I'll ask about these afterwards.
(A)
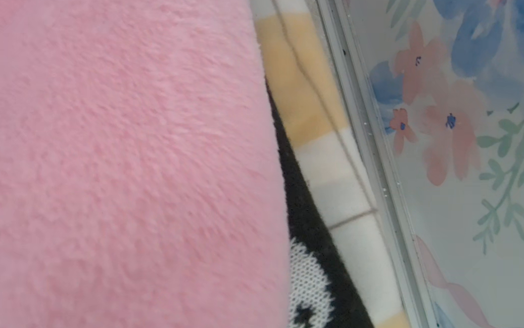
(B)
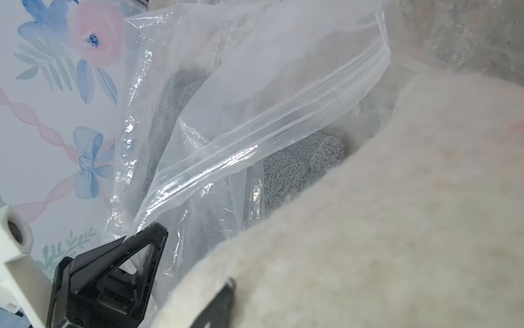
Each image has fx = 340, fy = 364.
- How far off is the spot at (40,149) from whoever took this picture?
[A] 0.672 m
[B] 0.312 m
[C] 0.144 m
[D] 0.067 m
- A
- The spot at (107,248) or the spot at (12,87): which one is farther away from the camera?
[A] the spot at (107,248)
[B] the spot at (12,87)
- B
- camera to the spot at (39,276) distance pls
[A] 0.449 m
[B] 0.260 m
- B
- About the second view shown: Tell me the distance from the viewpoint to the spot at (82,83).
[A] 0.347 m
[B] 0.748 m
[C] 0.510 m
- B
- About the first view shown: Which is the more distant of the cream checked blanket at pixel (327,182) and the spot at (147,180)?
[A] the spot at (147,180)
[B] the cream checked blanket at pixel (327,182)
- B
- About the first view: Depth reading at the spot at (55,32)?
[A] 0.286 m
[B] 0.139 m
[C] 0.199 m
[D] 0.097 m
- D
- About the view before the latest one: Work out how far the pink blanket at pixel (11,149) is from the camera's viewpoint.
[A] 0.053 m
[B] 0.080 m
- B
